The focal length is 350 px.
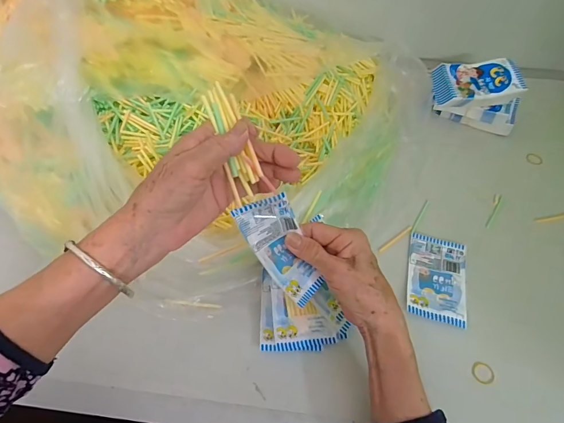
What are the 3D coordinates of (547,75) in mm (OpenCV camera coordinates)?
(485, -248, 632)

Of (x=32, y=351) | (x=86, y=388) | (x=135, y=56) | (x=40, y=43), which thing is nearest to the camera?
(x=32, y=351)

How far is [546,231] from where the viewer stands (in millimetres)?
451

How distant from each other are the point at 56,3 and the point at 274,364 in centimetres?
49.8

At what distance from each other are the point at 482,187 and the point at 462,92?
14.0 cm

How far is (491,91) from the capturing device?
50.1 centimetres

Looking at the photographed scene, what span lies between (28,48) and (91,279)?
30.0 cm

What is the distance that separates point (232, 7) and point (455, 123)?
403 millimetres

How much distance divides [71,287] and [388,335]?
0.830 ft

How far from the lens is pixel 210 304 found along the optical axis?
382 millimetres

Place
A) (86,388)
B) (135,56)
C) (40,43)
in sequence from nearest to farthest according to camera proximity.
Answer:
1. (86,388)
2. (40,43)
3. (135,56)

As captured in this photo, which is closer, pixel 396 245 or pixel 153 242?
pixel 153 242

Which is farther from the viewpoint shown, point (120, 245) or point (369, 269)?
point (369, 269)

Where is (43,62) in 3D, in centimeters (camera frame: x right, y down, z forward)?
(-26.7, -16.6, 38.7)

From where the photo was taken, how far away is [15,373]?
24.6 cm

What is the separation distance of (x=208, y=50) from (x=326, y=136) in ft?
0.726

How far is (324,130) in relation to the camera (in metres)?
0.494

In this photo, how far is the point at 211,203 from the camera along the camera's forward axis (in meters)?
0.296

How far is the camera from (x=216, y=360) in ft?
1.199

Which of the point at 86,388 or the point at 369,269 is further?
the point at 86,388

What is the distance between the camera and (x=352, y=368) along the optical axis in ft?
1.172

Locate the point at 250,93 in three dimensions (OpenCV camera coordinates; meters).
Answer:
(-0.047, -0.177, 0.517)

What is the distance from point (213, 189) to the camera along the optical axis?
296 mm
